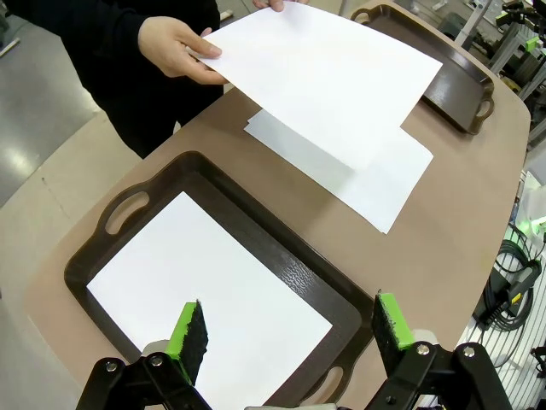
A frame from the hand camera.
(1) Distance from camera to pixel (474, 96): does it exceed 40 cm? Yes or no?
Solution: Yes
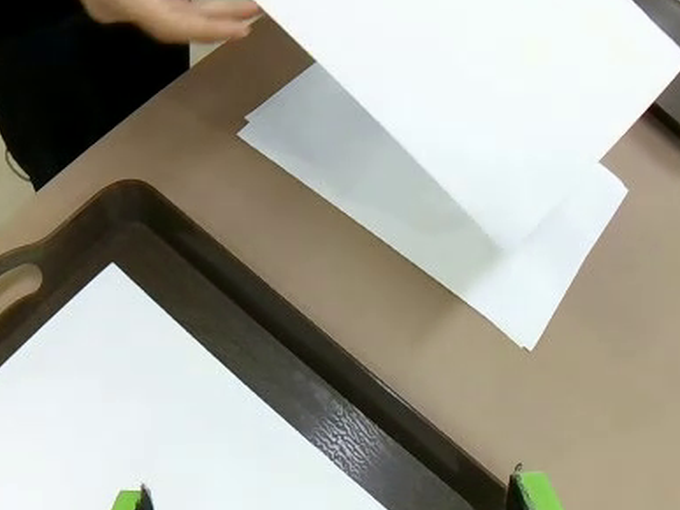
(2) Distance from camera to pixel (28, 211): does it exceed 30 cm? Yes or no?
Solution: Yes
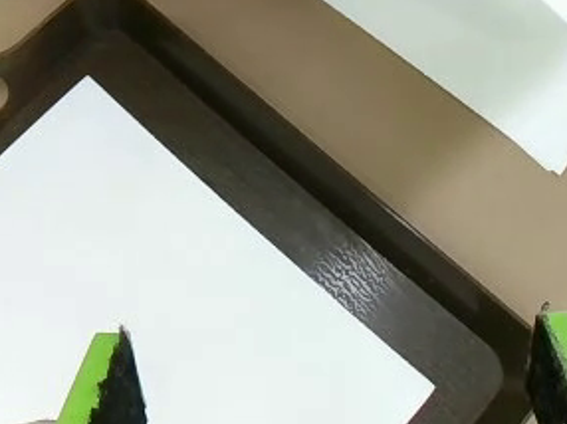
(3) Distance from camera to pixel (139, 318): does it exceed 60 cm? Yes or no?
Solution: No
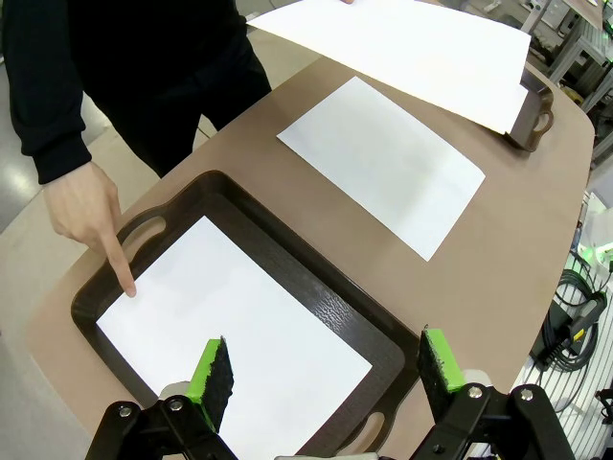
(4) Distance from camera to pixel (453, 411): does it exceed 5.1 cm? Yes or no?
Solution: Yes
